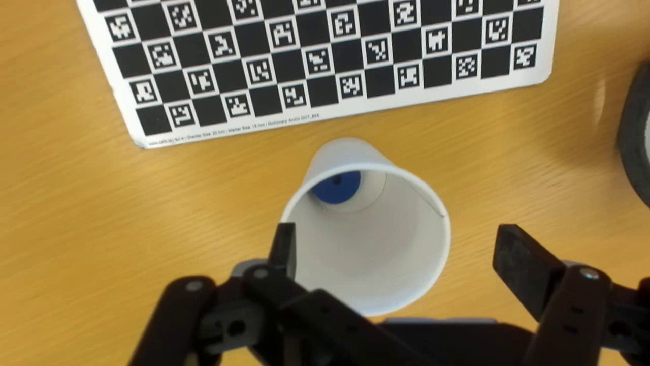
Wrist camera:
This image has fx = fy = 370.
Q1. Give me the range from the camera to the white paper cup at x=376, y=253.
A1. 0.245 meters

Q2. Where along the depth axis is point x=546, y=55, counting from the camera?
A2. 0.255 meters

Q3. distance camera point x=179, y=127
A3. 0.266 meters

Q4. For this image, determine the depth of point x=632, y=123.
A4. 0.269 meters

Q5. Point x=486, y=79 is how far from the camera?
A5. 0.260 meters

Q6. What's the distance to point x=372, y=132 from the camera position?
A6. 0.280 meters

Q7. Range to point x=184, y=116?
A7. 0.263 meters

Q8. What is the depth value of point x=332, y=156?
A8. 0.213 meters

